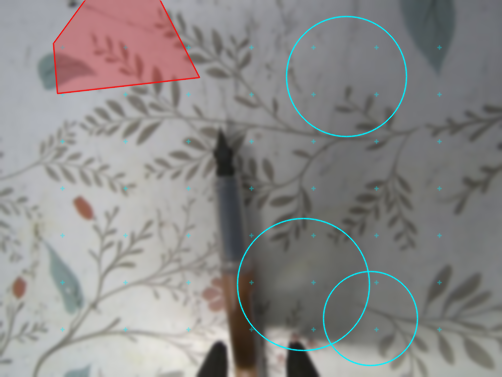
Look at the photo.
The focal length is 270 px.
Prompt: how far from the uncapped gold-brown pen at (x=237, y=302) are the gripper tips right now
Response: 0.020 m

